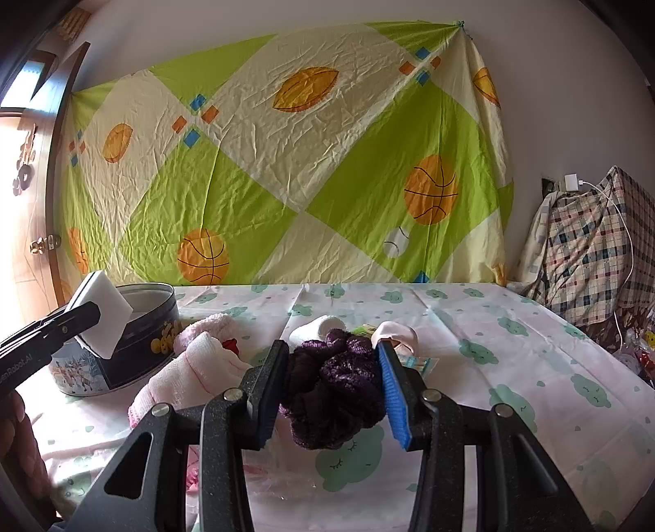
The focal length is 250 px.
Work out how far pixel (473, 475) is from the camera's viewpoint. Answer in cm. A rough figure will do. 11 cm
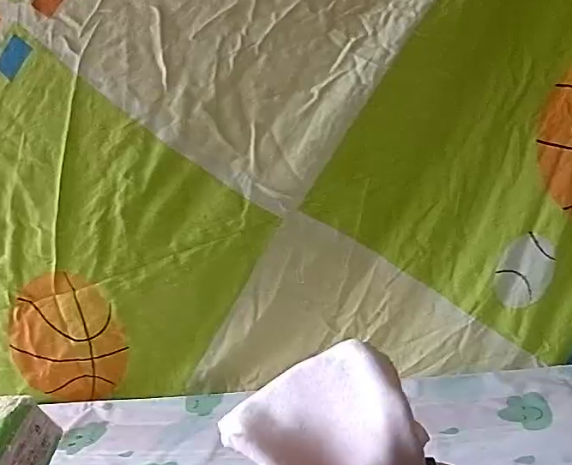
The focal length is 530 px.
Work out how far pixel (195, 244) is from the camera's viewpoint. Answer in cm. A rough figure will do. 47 cm
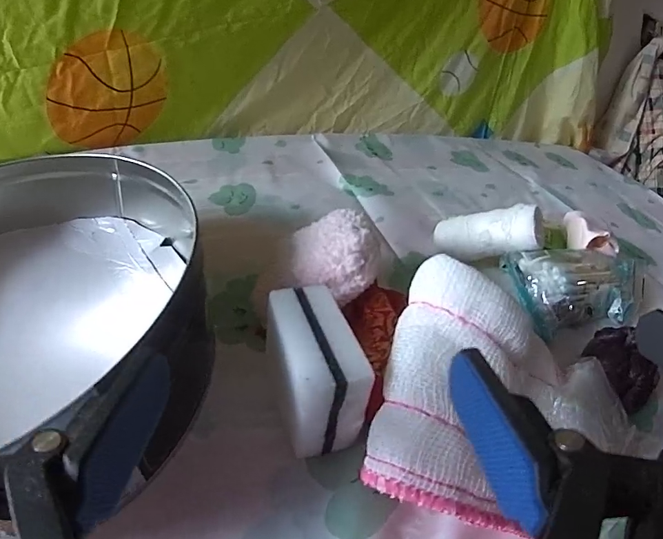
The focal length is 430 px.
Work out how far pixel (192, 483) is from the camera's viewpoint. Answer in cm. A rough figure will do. 15 cm
